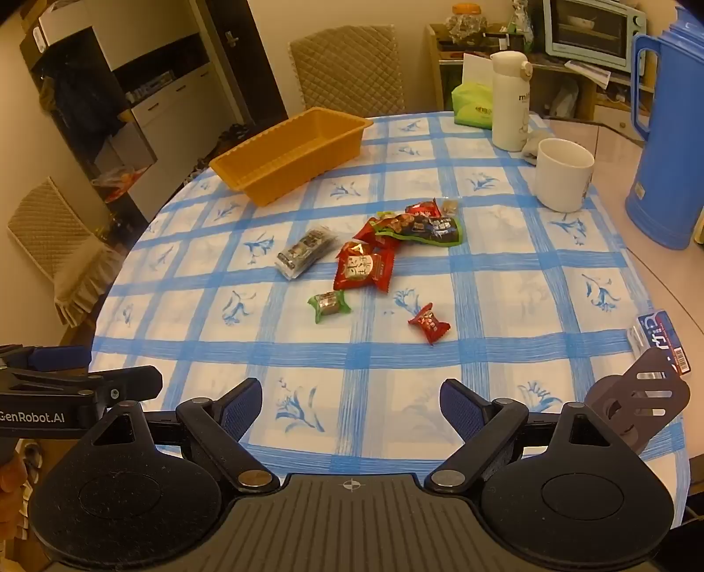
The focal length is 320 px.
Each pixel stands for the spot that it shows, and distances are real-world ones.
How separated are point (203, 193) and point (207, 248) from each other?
0.218m

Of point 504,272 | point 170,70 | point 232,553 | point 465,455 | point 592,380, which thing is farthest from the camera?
point 170,70

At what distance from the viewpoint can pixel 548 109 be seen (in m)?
1.053

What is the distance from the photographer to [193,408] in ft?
0.271

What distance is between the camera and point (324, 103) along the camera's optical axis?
3.863 feet

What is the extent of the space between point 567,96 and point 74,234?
266.9 cm

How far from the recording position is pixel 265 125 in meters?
2.882

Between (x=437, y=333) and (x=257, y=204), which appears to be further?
(x=257, y=204)

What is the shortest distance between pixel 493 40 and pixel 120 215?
250.5 centimetres

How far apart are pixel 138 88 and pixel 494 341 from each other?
2994 mm

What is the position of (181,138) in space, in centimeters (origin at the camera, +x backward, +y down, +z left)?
(-221.0, -136.8, 140.1)

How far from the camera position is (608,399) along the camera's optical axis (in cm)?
20.1

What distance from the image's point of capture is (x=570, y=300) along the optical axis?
0.998ft

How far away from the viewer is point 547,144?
0.361 metres

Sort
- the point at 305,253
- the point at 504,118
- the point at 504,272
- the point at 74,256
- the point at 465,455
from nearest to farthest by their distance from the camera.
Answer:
the point at 465,455 → the point at 504,272 → the point at 305,253 → the point at 504,118 → the point at 74,256

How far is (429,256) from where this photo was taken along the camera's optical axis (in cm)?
38.6

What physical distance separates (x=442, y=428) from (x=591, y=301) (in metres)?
0.220

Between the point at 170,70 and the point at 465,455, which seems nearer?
the point at 465,455

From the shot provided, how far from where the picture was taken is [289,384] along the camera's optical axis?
32.4 cm

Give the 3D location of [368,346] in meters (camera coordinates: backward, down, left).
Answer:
(-0.331, 0.042, -0.017)

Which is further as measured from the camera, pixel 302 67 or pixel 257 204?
pixel 302 67

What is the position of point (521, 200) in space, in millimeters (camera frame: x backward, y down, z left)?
(-413, -149, -245)

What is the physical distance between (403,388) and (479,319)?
0.106 meters
